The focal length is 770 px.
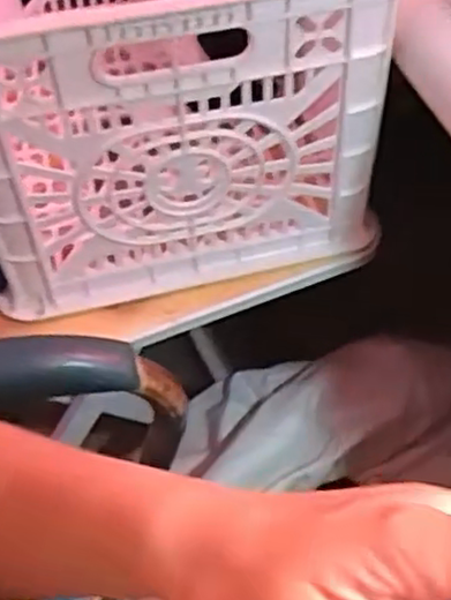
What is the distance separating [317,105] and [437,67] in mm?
90

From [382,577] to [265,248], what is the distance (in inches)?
19.18

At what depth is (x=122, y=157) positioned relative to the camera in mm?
558

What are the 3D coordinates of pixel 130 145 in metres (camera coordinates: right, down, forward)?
(-0.068, -0.112, 0.549)

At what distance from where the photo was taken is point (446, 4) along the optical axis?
0.534 m

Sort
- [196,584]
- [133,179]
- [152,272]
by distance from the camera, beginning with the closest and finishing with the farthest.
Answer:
1. [196,584]
2. [133,179]
3. [152,272]

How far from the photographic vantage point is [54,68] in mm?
480

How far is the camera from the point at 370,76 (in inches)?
21.74

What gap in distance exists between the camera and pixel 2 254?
607 millimetres

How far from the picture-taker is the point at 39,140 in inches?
20.78

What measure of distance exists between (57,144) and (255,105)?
144 mm

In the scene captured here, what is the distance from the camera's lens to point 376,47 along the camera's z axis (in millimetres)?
533

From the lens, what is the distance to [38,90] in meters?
0.489

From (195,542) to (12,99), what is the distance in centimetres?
35.1

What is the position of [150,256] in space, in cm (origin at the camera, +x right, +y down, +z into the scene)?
(-6.4, -3.8, 65.3)

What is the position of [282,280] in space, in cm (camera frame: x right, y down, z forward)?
(4.9, -1.8, 67.1)

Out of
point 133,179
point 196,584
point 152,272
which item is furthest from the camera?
point 152,272

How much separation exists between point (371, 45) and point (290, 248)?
0.205 metres

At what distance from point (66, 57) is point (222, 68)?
0.343 feet

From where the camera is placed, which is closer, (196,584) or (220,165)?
(196,584)

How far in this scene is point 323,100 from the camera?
55.8 centimetres
